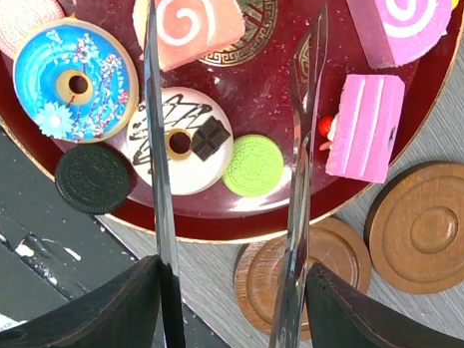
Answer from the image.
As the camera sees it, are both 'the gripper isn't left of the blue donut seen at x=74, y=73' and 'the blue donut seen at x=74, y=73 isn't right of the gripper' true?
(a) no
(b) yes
b

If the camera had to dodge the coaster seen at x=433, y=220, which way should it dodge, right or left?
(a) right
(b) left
b

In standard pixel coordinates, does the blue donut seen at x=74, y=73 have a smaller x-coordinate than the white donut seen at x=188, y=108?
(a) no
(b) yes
b

